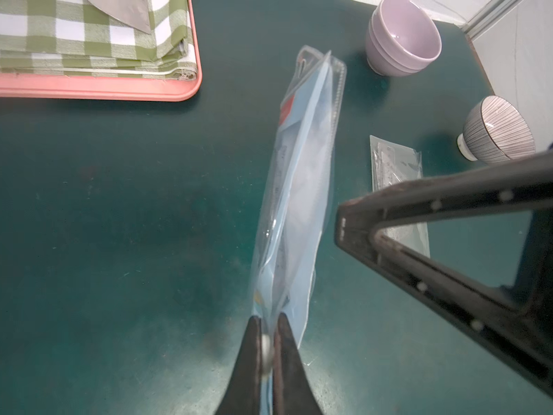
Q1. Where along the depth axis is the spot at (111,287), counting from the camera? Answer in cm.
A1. 19.5 centimeters.

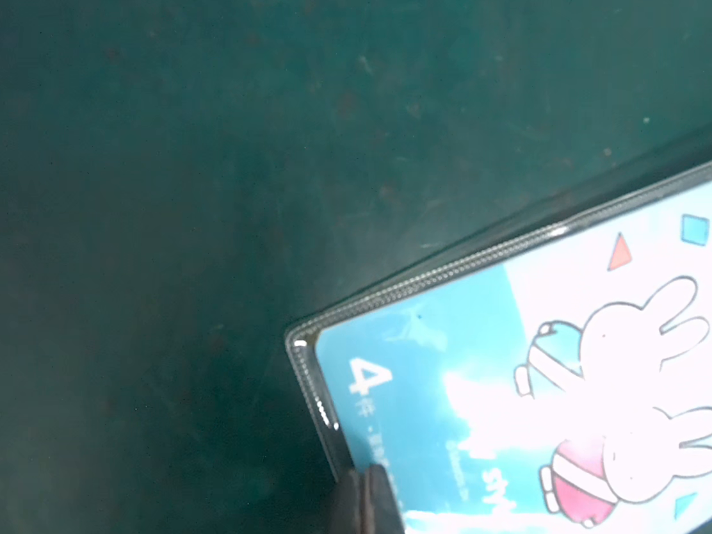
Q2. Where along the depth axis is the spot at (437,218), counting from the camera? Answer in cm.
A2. 9.2 centimeters.

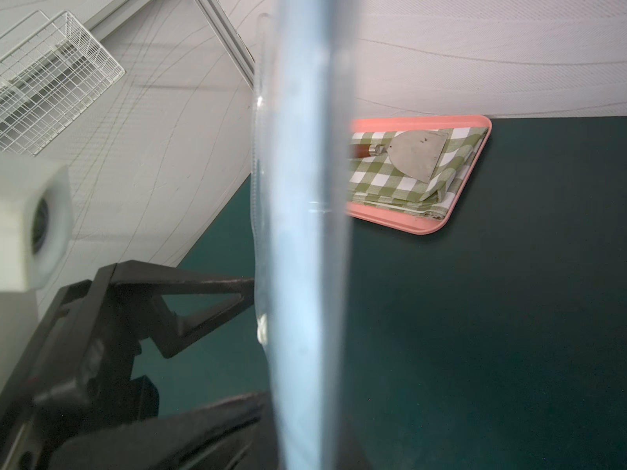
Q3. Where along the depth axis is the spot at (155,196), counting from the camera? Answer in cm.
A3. 59.1 centimeters.

